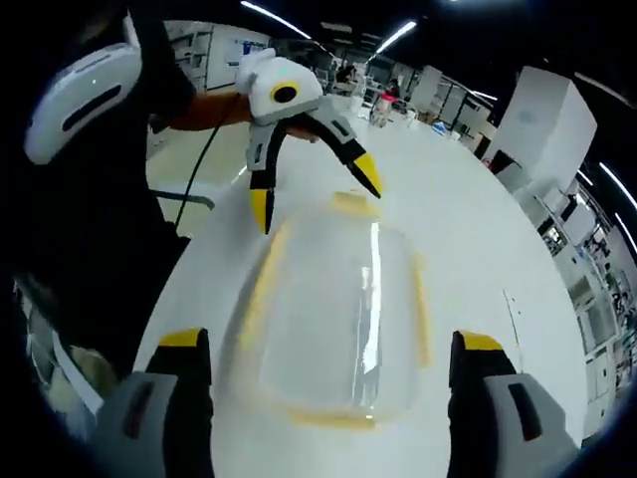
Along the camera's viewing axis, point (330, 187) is 40.9 cm out.
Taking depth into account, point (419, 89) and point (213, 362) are 712.7 cm apart.
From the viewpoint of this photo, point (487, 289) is 31.4 cm away.
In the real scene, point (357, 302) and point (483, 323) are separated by 22.8 cm, point to point.
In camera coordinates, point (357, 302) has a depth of 25.1 cm.
